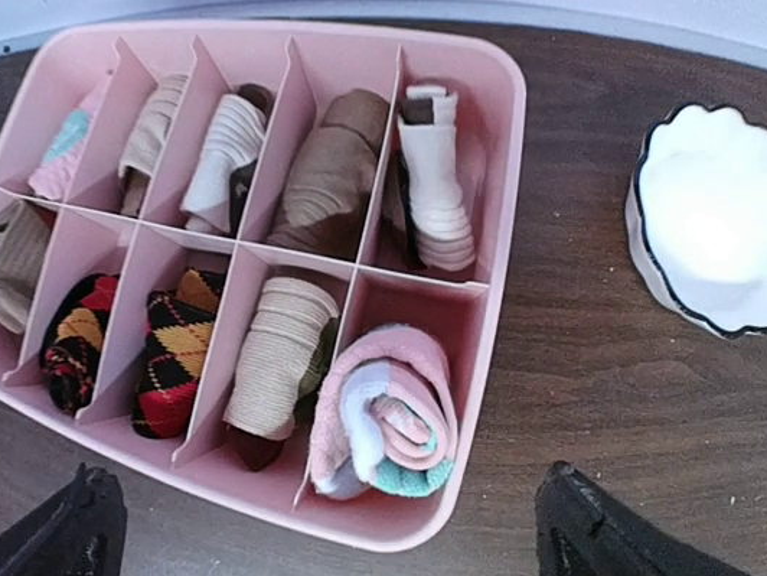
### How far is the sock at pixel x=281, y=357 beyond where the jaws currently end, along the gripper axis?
Approximately 12.9 cm.

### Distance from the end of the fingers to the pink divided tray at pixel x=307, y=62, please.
Roughly 23.0 cm.

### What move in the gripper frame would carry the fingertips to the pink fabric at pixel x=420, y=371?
You'd move 3.7 cm to the right, 3.3 cm down and 8.4 cm forward.

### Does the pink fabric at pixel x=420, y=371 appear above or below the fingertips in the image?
The pink fabric at pixel x=420, y=371 appears above the fingertips in the image.

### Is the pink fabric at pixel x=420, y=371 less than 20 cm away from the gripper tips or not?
Yes.

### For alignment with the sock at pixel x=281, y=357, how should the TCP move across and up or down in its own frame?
The alignment correction needed for the sock at pixel x=281, y=357 in the gripper frame is 2.1 cm to the left and 6.0 cm down.

